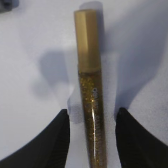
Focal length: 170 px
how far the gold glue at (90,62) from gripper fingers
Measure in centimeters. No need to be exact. approx 4 cm
